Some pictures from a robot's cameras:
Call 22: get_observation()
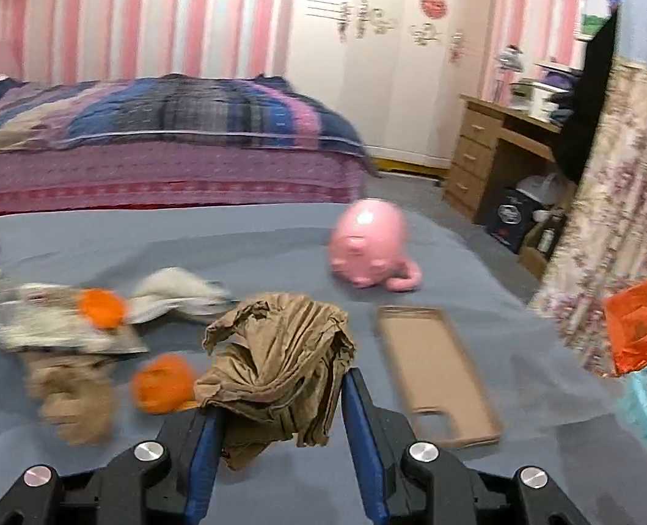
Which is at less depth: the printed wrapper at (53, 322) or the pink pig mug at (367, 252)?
printed wrapper
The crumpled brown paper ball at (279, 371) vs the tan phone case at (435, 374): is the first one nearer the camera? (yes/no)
Yes
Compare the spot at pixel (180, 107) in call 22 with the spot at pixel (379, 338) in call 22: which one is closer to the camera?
spot at pixel (379, 338) in call 22
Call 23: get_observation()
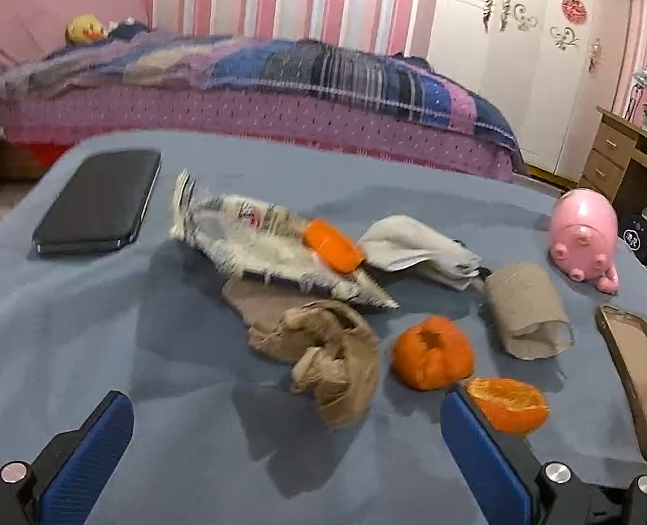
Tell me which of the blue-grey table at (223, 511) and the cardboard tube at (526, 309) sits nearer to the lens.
blue-grey table
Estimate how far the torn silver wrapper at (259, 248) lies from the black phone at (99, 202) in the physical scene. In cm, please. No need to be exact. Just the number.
15
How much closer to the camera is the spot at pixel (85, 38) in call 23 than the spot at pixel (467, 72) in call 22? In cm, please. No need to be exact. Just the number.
98
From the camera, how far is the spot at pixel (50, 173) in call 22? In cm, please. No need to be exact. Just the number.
98
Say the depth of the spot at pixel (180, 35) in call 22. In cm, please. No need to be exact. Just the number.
246
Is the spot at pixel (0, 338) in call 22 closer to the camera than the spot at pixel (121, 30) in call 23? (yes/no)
Yes
